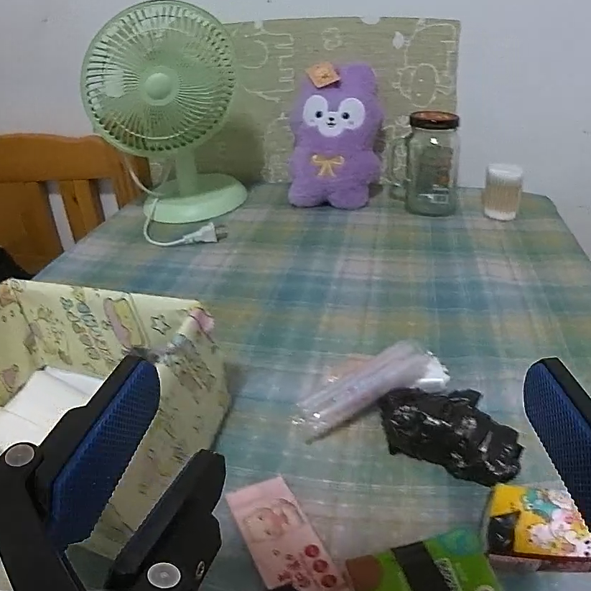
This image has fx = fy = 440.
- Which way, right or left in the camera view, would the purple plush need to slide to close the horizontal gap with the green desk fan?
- Left
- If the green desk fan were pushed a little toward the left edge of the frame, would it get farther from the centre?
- Yes
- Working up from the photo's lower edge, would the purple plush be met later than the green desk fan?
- No
